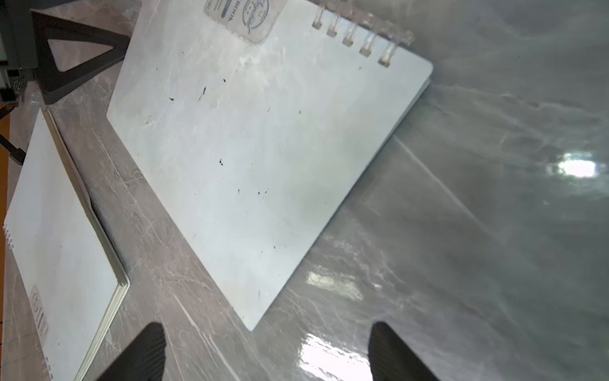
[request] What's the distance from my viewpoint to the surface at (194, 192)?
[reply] 193 millimeters.
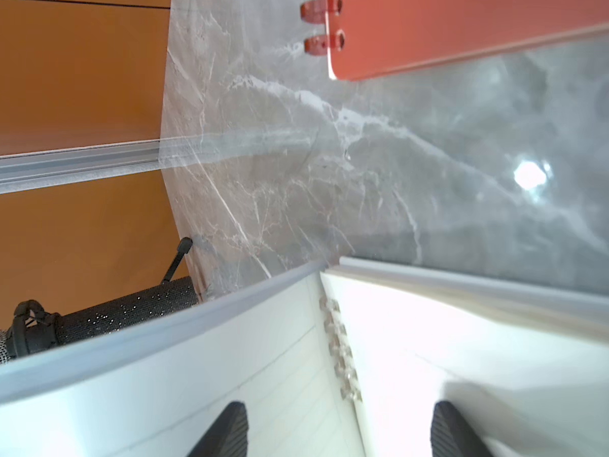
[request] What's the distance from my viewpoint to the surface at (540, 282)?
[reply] 77 millimeters.
